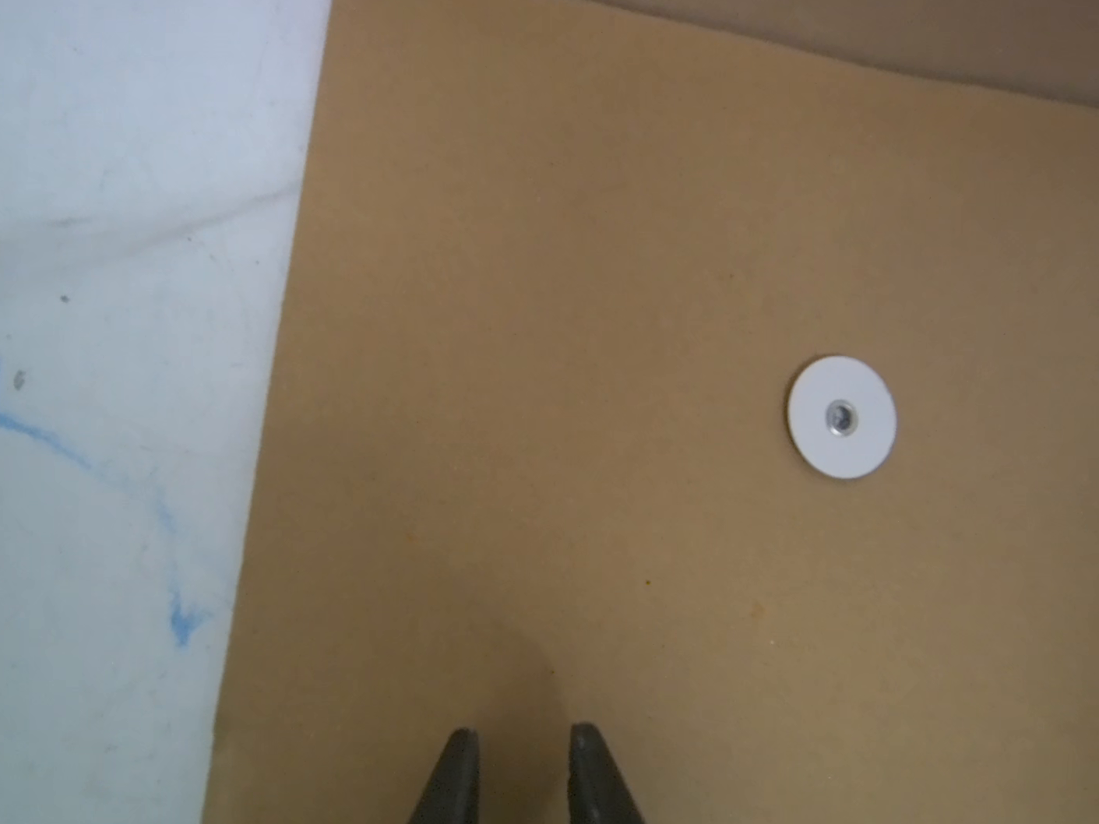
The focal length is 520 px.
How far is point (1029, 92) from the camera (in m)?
0.130
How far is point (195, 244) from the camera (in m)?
0.102
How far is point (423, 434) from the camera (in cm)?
9.9
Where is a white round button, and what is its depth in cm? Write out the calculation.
Pixel: (843, 418)
Edges: (841, 356), (841, 478)
Size in pixels = 478 - 356 = 122 px
True size: about 2.5 cm
Distance from the camera = focal length * true size / size in pixels = 520 * 2.5 / 122 = 10.7 cm
